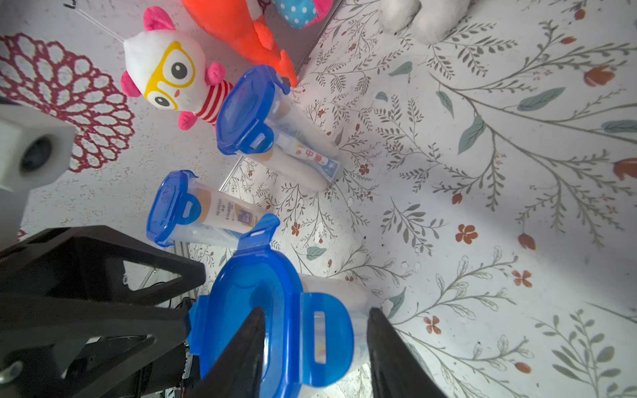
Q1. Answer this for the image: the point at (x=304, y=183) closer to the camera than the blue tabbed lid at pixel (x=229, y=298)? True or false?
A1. false

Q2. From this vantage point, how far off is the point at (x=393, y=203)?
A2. 247 mm

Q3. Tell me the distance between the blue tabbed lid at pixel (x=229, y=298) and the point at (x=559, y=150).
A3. 270 mm

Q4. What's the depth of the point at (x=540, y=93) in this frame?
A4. 194 mm

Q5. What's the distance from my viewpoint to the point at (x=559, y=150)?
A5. 177 mm

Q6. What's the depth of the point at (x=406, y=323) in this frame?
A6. 206 mm

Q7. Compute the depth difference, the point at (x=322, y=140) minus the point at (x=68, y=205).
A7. -183 mm

